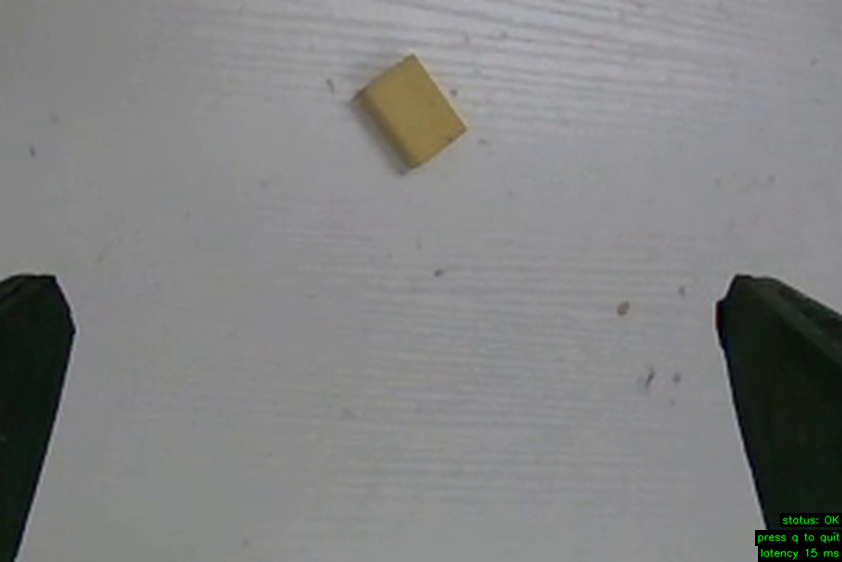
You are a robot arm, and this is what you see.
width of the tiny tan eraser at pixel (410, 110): 23 mm
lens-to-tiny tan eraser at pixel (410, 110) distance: 366 mm
